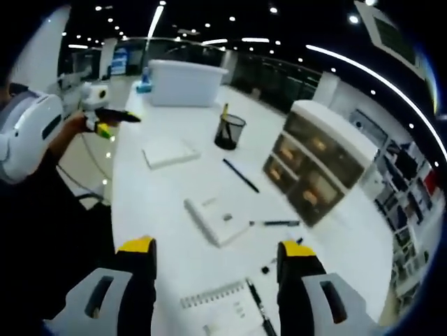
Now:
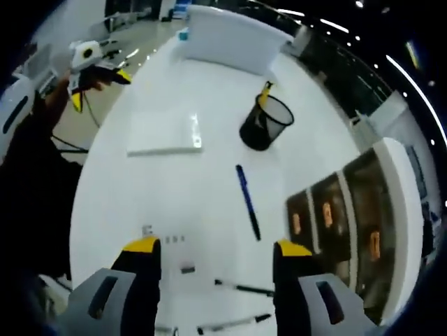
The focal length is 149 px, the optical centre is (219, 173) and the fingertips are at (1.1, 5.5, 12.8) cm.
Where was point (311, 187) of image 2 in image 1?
[272, 151]
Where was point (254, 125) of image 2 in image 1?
[222, 137]
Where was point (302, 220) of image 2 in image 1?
[278, 171]
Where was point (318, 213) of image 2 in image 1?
[284, 159]
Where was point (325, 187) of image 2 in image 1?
[280, 146]
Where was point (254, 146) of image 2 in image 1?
[227, 148]
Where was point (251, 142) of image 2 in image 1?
[224, 146]
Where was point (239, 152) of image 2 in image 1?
[220, 153]
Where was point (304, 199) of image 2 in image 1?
[273, 160]
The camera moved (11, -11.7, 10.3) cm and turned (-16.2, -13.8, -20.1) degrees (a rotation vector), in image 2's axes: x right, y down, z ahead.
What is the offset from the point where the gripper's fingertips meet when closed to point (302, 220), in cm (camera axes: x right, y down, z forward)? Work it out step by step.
Match in image 1: (278, 171)
Lens distortion: too large to triangulate
Depth by eye: about 21.9 cm
Right of the camera: about 14.3 cm
Down from the camera: about 8.1 cm
Offset = (right, down, depth) - fingertips = (14.3, 8.1, 21.9) - (1.1, 5.5, 12.8) = (13.2, 2.6, 9.1) cm
Is that point where the fingertips would close? no
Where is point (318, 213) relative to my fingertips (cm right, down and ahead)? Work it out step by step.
Match in image 1: (284, 159)
Lens distortion: too large to triangulate
Depth by eye: about 18.6 cm
Right of the camera: about 15.4 cm
Down from the camera: about 6.3 cm
Offset = (right, down, depth) - fingertips = (15.4, 6.3, 18.6) - (1.1, 5.5, 12.8) = (14.3, 0.8, 5.8) cm
Is that point where the fingertips would close? no
